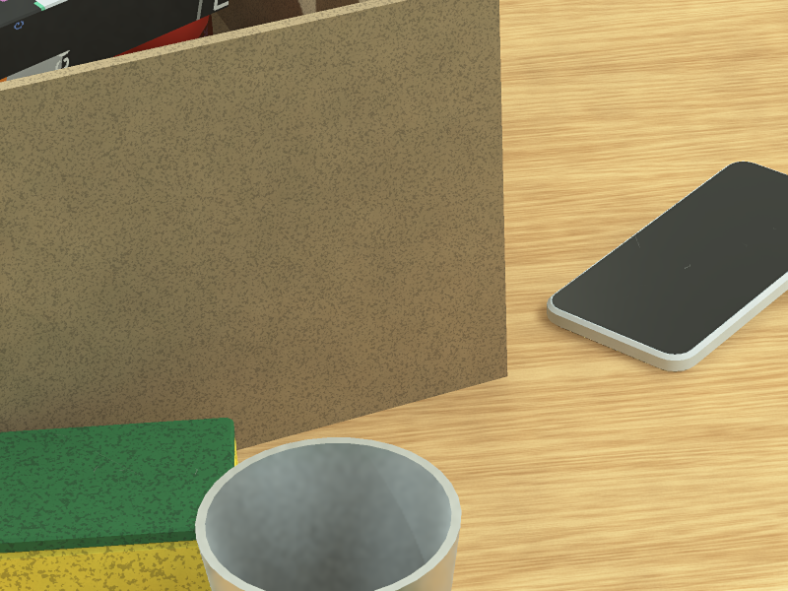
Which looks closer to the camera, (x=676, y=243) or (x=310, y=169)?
(x=310, y=169)

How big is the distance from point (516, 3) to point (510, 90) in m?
0.087

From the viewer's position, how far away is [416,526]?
781 mm

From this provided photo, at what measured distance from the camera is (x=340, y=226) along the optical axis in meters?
0.892

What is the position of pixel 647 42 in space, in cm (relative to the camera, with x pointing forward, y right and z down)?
(117.9, 12.1, -12.0)

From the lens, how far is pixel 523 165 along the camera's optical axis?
108.9 cm

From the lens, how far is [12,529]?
82.9 centimetres

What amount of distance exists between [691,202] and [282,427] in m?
0.221

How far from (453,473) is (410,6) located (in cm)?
17.4

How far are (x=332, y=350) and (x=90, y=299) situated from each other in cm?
10.0

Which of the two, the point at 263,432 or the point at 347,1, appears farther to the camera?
the point at 347,1

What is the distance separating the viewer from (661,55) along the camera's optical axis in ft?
3.832

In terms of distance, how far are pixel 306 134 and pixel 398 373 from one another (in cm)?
11.6

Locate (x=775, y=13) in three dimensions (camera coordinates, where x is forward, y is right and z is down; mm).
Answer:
(1199, 185, -136)

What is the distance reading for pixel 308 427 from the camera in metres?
0.934

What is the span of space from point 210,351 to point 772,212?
26.8cm

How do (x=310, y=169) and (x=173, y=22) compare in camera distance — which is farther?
(x=173, y=22)

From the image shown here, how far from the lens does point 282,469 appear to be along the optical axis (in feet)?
2.566

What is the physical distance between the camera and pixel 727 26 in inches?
46.84

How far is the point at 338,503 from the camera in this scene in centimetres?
79.1

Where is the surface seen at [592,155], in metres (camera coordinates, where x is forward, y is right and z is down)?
(1.095, 0.088, -0.062)
